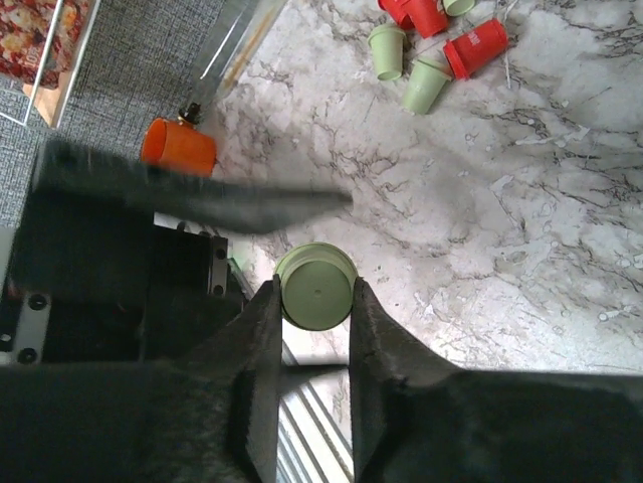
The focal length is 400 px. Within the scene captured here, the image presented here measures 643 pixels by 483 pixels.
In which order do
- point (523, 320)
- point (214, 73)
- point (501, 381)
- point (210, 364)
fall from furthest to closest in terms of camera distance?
point (214, 73)
point (523, 320)
point (210, 364)
point (501, 381)

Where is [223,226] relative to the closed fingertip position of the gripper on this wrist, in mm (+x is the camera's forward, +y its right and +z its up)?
(16, -36, 25)

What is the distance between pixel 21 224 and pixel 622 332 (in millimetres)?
315

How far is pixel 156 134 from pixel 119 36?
14.5 centimetres

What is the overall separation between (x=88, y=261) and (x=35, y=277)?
0.062 ft

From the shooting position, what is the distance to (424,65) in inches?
13.08

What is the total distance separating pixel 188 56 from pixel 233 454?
69.1 centimetres

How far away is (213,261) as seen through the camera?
20.8 cm

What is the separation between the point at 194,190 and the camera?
0.16 meters

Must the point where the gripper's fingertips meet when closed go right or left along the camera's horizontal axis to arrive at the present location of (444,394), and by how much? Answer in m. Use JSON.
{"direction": "right", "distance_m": 0.019}

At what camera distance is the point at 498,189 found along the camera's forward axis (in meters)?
0.30

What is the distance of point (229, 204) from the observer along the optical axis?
6.43 inches

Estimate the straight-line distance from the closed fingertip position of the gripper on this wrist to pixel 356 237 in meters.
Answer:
0.25

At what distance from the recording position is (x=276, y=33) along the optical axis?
0.54 metres

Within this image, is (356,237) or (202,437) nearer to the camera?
(202,437)

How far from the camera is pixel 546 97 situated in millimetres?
286

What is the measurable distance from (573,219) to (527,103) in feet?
0.32

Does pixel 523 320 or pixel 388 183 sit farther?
pixel 388 183

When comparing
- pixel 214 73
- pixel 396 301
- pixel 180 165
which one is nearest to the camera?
pixel 396 301

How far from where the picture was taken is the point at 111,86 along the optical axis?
0.61 metres

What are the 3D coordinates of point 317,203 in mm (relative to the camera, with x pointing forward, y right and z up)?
(169, -2, 17)

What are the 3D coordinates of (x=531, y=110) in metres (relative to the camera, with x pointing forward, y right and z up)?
(0.292, 0.155, 0.099)

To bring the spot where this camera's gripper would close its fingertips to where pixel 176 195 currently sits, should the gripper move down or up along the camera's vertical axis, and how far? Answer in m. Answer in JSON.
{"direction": "up", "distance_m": 0.037}

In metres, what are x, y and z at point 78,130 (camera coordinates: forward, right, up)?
(0.630, -0.395, 0.183)

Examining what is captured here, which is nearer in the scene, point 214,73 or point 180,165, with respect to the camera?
point 180,165

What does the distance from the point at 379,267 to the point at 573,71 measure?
0.21 meters

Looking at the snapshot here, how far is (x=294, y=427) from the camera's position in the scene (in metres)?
0.41
